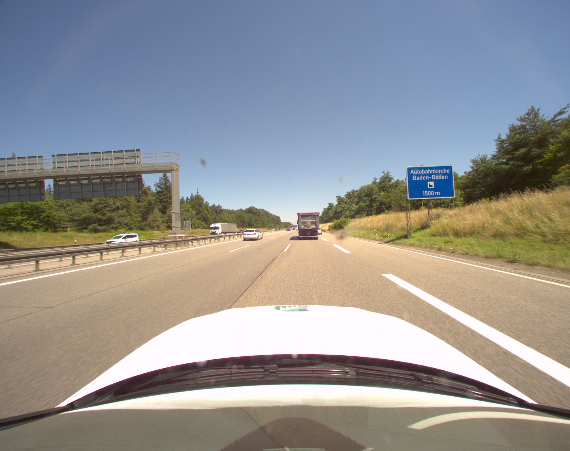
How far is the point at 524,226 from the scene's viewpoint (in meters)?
9.78

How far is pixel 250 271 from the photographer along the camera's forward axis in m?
7.68

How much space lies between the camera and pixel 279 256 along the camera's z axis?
1157 cm

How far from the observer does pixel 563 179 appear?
677 inches

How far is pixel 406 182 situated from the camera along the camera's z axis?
1778 cm

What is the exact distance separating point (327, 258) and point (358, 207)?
203ft

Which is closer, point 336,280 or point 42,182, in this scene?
point 336,280

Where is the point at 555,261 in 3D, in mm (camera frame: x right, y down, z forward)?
(8702, 1187, 6955)

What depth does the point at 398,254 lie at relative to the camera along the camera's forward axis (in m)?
11.2

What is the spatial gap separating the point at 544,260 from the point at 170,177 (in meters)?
23.9

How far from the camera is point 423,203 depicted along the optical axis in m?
38.0

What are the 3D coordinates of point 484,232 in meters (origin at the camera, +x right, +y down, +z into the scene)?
(10.66, 0.44, 11.66)

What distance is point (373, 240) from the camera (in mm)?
22961

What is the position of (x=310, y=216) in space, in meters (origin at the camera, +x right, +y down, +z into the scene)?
(2.47, -0.93, 24.61)

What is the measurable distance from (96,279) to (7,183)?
90.8ft

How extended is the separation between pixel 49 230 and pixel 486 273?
56.6 m

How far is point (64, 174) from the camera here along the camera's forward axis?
20445 millimetres

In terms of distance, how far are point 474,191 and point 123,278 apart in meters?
52.9

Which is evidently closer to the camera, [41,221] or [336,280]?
[336,280]

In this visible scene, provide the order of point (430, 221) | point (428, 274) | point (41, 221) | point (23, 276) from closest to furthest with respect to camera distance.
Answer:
point (428, 274), point (23, 276), point (430, 221), point (41, 221)

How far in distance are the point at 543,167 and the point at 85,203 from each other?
3017 inches

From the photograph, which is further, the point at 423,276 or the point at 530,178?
the point at 530,178

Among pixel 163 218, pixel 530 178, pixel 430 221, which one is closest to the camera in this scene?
pixel 430 221
